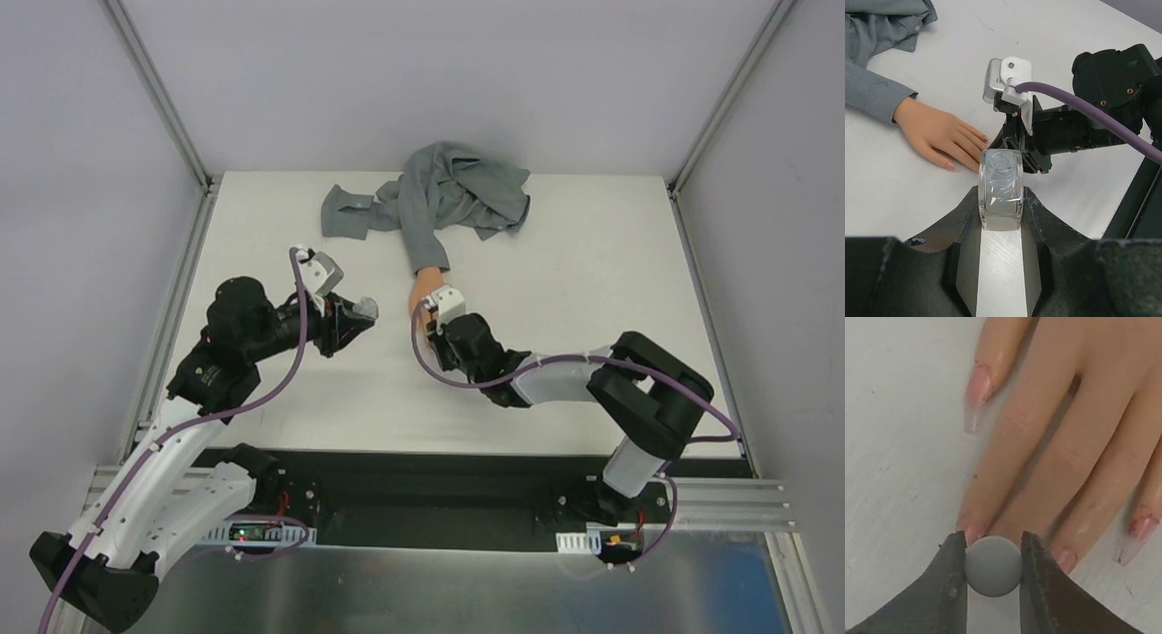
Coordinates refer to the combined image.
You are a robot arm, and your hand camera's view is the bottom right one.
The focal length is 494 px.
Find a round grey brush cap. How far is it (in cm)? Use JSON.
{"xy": [996, 567], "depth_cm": 12.5}
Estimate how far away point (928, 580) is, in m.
0.105
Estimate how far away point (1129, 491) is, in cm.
16.9
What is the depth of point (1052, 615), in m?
0.086
